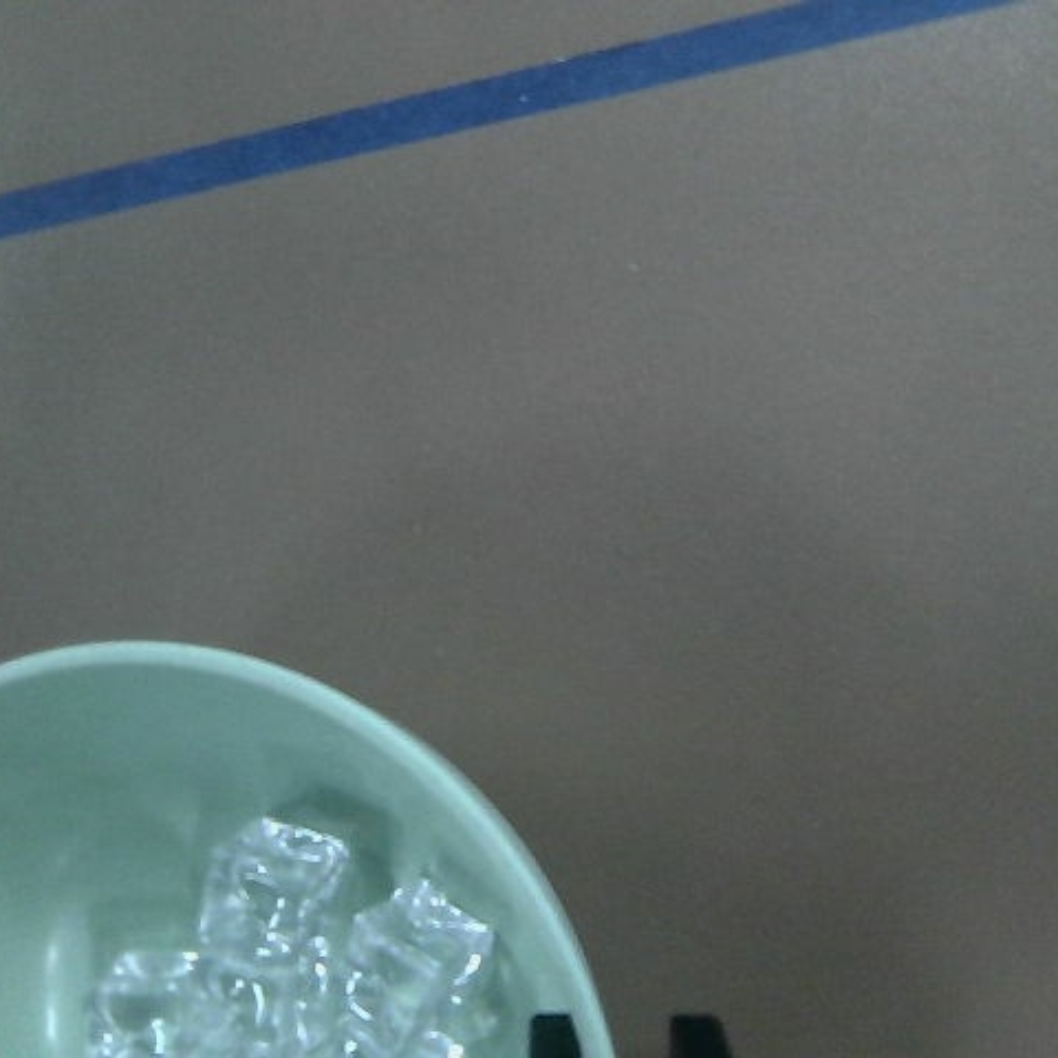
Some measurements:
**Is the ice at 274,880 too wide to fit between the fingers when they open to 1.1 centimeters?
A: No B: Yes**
B

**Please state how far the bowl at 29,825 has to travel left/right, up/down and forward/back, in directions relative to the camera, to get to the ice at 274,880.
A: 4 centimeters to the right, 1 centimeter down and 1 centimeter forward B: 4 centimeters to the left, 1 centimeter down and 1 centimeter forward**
A

